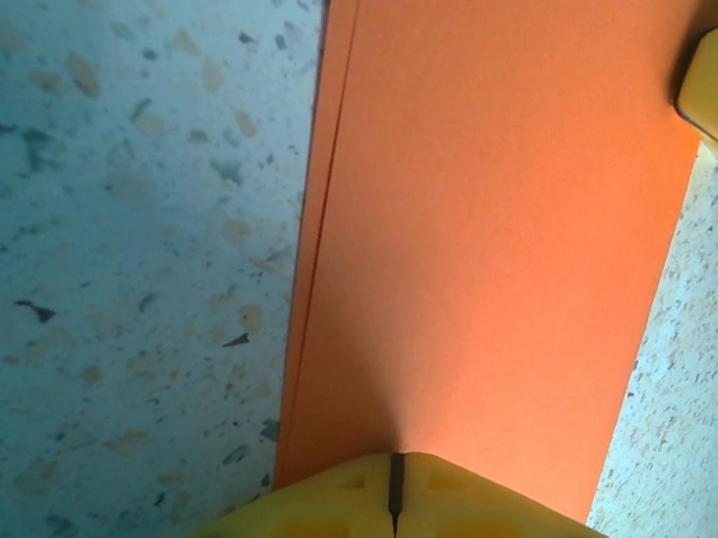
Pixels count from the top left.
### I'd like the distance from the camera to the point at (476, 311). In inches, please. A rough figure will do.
4

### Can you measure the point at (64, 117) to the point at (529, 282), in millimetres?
75

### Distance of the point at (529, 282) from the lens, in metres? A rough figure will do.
0.10

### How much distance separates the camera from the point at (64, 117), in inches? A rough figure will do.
2

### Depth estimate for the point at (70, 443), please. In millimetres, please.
59

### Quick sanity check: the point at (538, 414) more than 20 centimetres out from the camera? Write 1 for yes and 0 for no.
0

